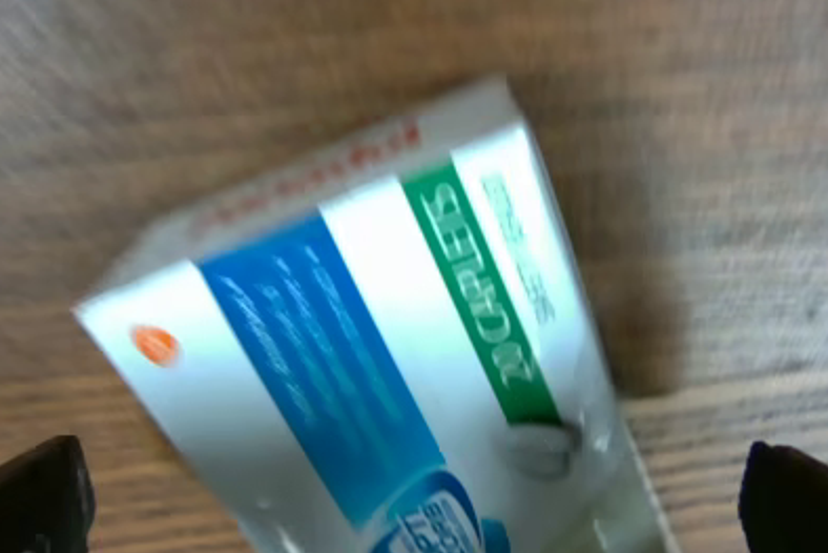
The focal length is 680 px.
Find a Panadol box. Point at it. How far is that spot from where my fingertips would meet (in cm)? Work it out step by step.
Where the fingertips would meet: at (431, 473), depth ≈ 9.5 cm
Panadol box: at (339, 322), depth ≈ 7.1 cm
Ahead = object depth − fingertip depth = 7.1 − 9.5 = -2.4 cm
Right of the fingertips ≈ -1.0 cm
Down from the fingertips ≈ -2.4 cm
Straight-line distance = √(ahead² + right² + down²) = √((-2.4)² + (-1.0)² + (-2.4)²) = 3.5 cm
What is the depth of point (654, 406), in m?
0.11
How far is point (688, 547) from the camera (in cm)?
12.1
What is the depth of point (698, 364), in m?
0.11
